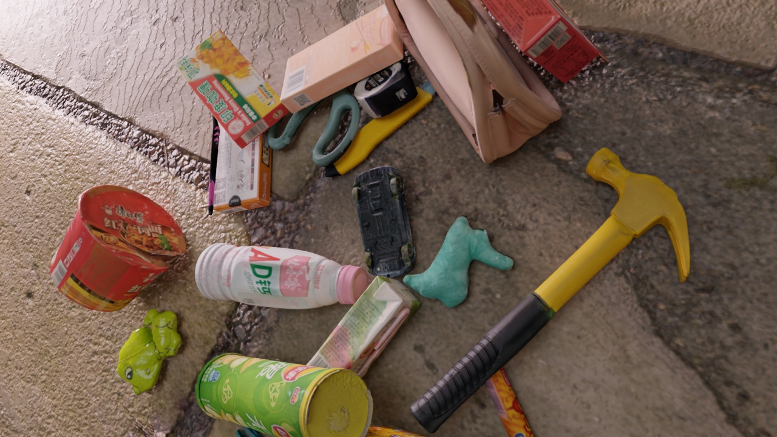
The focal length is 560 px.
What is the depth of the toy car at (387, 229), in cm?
59.6
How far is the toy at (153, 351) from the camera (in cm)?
70.0
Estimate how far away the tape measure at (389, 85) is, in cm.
62.4
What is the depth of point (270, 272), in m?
0.58
